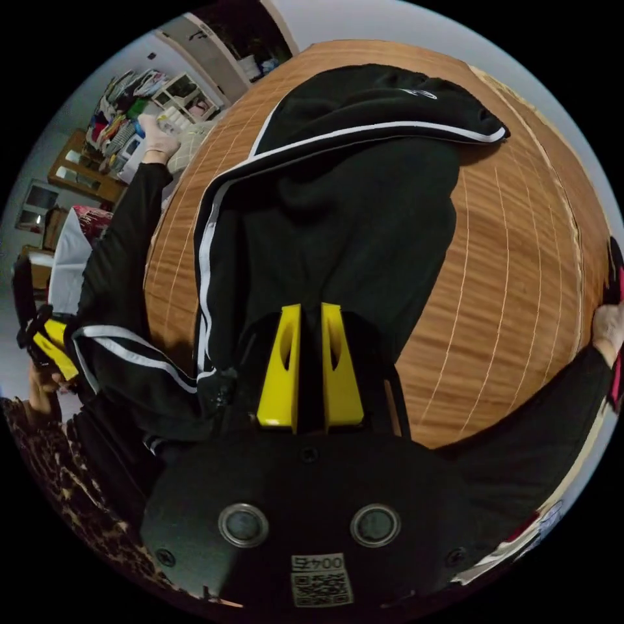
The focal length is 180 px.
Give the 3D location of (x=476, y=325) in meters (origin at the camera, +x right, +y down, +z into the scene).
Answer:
(0.183, 0.009, 0.157)

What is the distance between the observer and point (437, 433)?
16.6 cm

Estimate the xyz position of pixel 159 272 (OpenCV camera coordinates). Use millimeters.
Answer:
(-303, -88, 273)

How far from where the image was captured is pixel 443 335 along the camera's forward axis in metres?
0.168

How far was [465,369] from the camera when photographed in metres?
0.160

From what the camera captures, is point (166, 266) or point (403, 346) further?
point (166, 266)

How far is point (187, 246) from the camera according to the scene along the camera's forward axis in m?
0.254

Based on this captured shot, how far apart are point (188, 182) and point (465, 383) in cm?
58.0

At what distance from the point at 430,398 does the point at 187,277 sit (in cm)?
38.4

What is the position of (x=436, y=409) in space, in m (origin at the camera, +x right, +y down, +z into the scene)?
(0.143, 0.108, 0.168)

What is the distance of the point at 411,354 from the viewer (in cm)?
17.8

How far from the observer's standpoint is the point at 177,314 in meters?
0.257

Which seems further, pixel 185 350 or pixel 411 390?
pixel 185 350

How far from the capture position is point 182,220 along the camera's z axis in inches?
10.28

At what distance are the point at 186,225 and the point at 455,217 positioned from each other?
1.353 ft

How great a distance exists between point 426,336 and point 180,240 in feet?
1.330

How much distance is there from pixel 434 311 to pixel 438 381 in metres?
0.078

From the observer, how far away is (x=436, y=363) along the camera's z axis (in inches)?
6.70

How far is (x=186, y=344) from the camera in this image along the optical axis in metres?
0.253

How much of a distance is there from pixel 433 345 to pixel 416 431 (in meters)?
0.107

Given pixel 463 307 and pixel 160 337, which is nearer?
pixel 463 307
